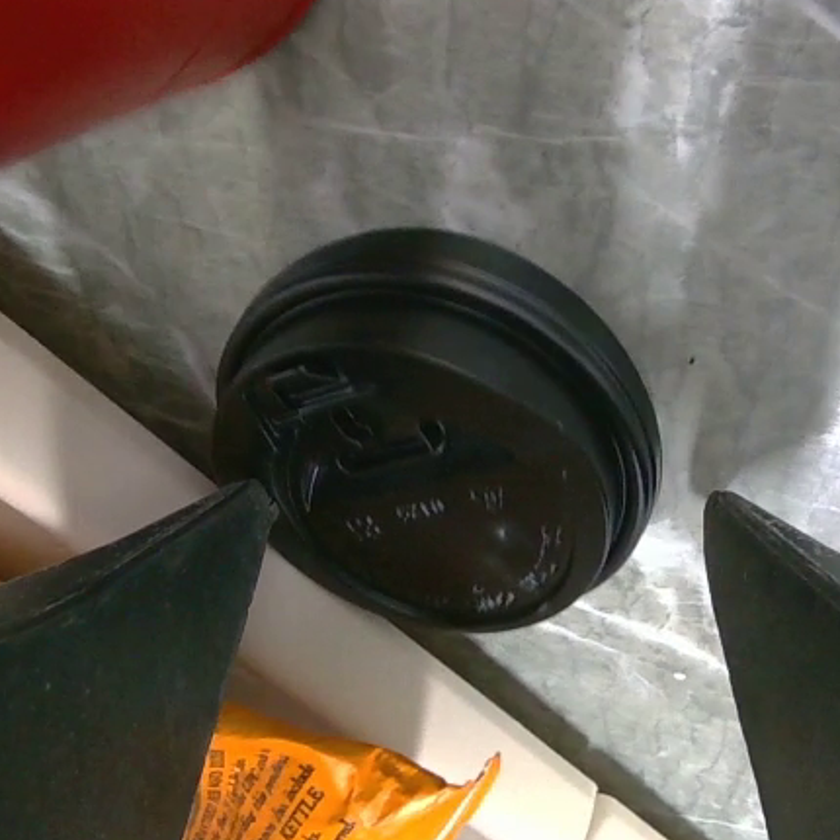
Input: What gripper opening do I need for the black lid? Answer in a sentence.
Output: A gripper closing on the black lid needs an opening of about 8.4 centimetres.
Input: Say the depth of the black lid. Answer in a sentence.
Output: The black lid sits 13.4 centimetres from the camera.
